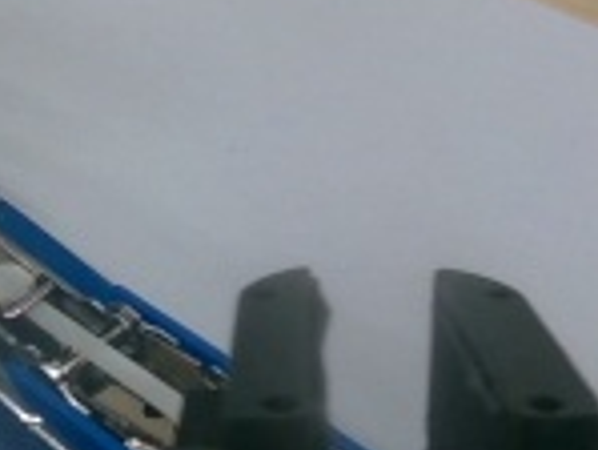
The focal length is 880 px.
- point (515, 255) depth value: 21.3 centimetres.
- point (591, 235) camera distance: 22.1 centimetres.
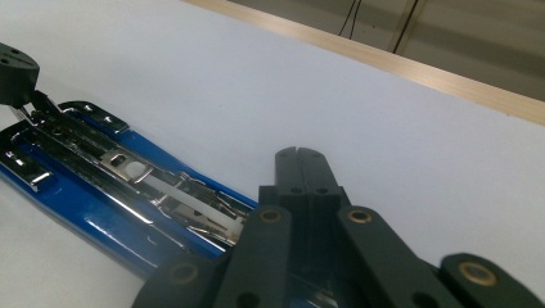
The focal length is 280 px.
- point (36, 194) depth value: 12.6 centimetres.
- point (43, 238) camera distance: 12.4 centimetres.
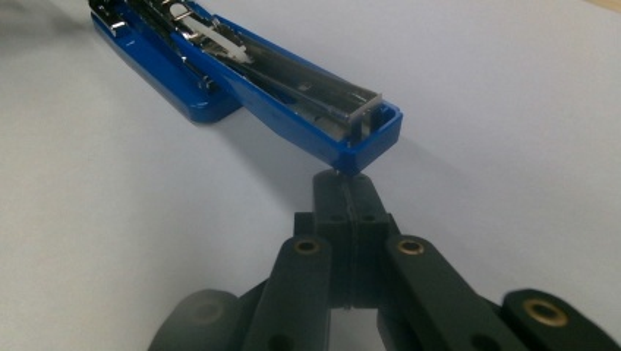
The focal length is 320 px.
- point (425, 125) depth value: 15.4 centimetres.
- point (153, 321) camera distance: 10.6 centimetres.
